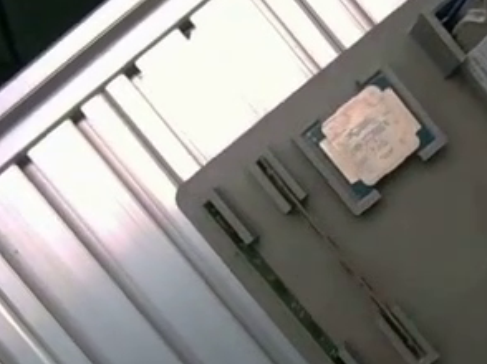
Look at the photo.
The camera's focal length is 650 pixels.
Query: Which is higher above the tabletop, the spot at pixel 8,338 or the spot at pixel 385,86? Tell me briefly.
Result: The spot at pixel 385,86 is higher.
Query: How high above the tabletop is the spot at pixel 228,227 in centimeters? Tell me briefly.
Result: It's 3.2 cm up.
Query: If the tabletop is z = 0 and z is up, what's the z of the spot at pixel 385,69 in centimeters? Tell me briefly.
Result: It's 2.1 cm up.
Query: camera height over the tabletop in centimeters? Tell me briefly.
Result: It's 37.2 cm up.
